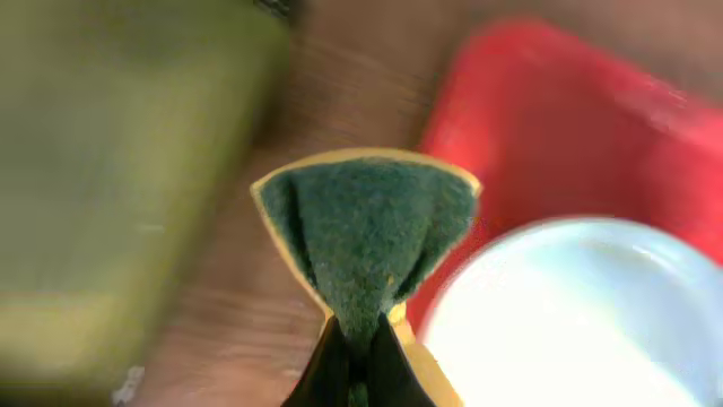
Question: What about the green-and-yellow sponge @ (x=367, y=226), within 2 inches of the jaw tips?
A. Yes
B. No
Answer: A.

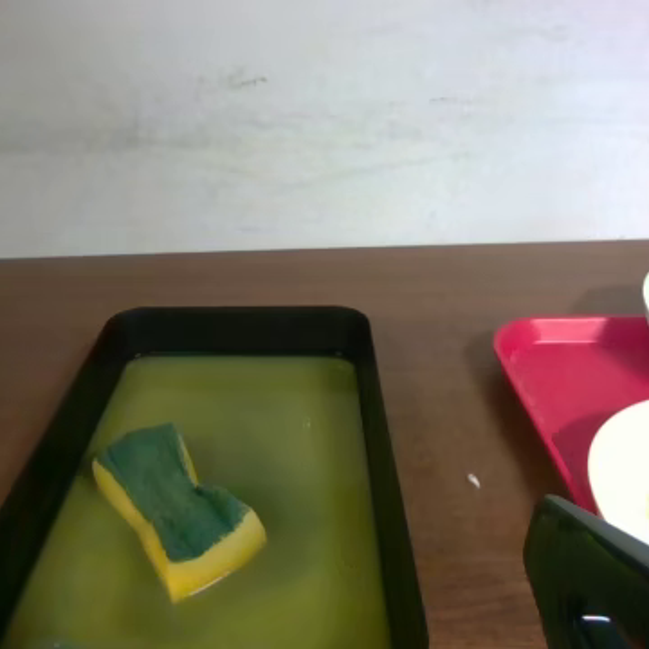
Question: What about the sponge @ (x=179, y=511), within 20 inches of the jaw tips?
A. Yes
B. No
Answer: A.

